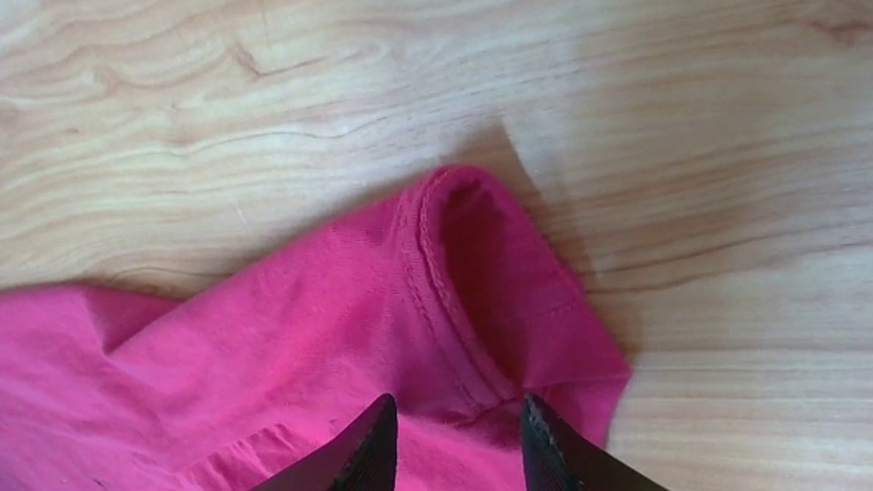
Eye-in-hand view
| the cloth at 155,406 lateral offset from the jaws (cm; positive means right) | -13.3 |
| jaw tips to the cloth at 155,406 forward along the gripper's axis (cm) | 5.3 |
